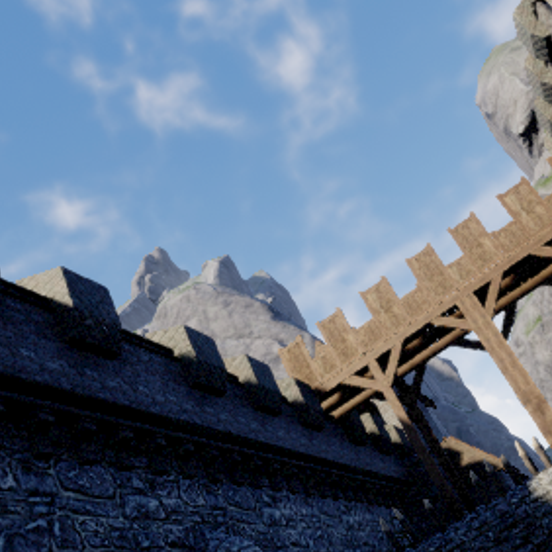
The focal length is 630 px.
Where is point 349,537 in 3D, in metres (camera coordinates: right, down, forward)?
(2.45, 8.74, 19.72)

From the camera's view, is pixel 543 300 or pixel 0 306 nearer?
pixel 0 306

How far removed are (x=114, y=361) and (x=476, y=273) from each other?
12.7 m

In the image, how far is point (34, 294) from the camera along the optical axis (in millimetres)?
13972

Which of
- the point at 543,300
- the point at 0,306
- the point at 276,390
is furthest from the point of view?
the point at 543,300

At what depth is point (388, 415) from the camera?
32.4 meters

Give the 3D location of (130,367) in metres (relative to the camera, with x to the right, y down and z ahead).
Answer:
(-3.24, 2.20, 14.98)

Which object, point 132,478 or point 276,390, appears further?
point 276,390

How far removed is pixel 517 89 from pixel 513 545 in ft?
223

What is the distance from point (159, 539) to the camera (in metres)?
12.5

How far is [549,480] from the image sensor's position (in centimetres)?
1685

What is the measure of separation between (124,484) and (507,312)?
1590 centimetres

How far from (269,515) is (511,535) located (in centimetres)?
712

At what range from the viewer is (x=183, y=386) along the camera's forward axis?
53.7 ft

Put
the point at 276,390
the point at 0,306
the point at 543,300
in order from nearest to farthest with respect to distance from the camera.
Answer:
the point at 0,306, the point at 276,390, the point at 543,300

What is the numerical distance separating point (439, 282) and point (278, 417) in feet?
24.4

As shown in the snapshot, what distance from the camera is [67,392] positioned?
12.5 meters

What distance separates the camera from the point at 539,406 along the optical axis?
1847 centimetres

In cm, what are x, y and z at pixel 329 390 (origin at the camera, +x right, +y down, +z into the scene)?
(206, 429, 2266)

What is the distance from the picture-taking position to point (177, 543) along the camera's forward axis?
1280 centimetres

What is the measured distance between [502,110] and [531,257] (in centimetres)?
6469

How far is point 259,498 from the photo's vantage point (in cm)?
1672
